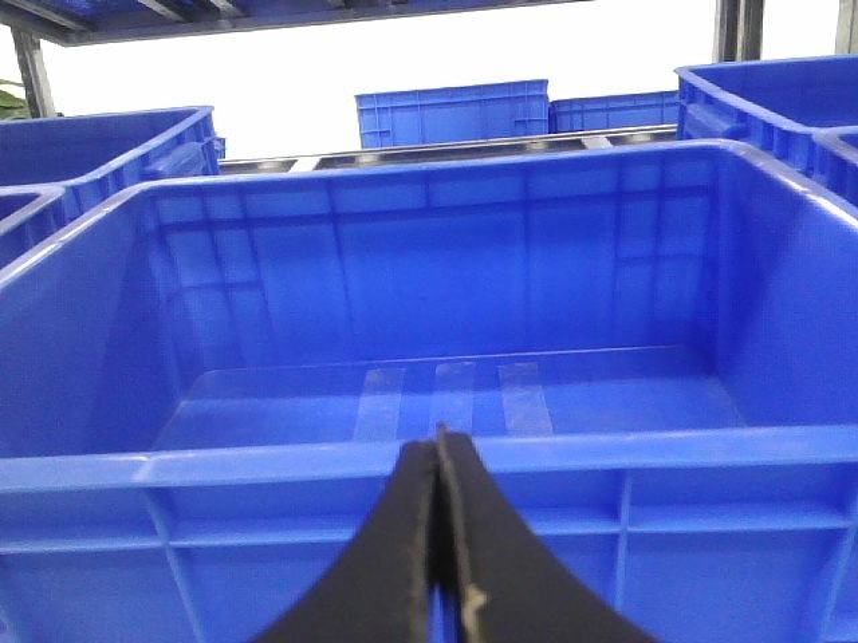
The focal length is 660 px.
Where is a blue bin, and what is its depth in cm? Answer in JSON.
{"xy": [502, 110], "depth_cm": 150.2}
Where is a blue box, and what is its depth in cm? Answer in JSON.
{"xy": [626, 110], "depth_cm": 182.9}
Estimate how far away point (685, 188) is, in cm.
46.7
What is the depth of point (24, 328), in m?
0.342
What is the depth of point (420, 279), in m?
0.501
